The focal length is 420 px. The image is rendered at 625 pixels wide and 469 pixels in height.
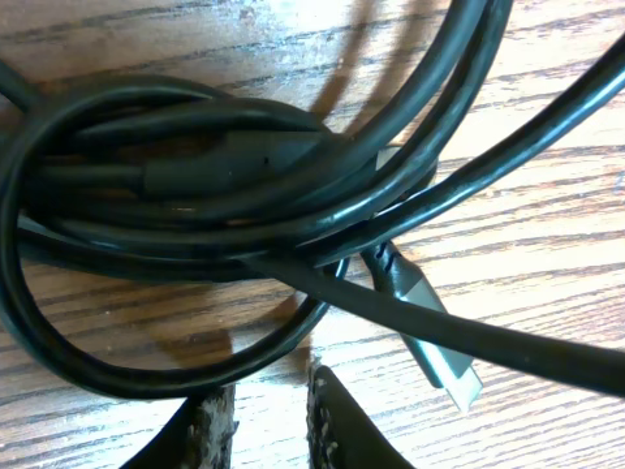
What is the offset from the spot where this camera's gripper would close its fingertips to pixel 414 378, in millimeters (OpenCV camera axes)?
(35, 3, 17)

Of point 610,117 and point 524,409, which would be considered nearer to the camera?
point 610,117

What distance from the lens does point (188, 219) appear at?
0.069 meters

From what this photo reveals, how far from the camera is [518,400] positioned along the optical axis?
127 mm

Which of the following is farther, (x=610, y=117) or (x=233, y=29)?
(x=610, y=117)

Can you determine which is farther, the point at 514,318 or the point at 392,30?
the point at 514,318

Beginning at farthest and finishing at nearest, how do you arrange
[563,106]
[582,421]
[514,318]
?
[582,421] → [514,318] → [563,106]

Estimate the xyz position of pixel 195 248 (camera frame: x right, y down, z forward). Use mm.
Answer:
(-20, 2, 70)

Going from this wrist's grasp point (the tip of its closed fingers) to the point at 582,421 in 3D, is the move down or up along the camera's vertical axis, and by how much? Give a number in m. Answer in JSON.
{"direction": "down", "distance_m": 0.025}

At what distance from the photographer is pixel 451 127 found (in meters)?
0.075

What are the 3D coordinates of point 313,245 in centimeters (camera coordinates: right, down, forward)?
(0.0, 0.2, 7.5)

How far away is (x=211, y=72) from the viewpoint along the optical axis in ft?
0.239

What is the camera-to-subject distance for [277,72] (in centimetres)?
7.7

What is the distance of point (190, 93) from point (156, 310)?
1.71 inches

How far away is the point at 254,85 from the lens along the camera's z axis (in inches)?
2.99

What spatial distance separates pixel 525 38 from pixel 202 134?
69mm

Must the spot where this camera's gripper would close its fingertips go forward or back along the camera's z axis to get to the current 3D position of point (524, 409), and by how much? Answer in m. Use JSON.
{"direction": "forward", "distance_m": 0.034}

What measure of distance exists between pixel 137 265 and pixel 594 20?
10.6cm

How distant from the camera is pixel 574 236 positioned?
112 mm

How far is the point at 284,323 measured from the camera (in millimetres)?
92

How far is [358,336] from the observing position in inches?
4.00

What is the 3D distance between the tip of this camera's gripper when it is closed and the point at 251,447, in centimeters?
2.1

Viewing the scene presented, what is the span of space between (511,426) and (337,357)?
6.6cm

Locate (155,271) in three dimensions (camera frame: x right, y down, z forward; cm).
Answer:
(-2.8, 0.7, 7.4)

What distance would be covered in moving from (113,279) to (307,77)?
53mm

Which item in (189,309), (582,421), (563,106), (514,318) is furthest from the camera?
(582,421)

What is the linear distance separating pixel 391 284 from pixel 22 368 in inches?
2.99
